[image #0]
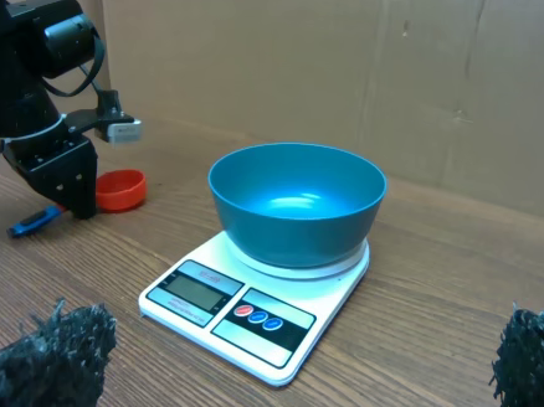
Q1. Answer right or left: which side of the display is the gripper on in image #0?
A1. right

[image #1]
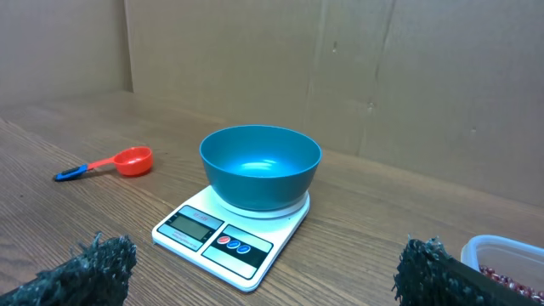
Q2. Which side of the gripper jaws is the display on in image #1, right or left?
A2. left

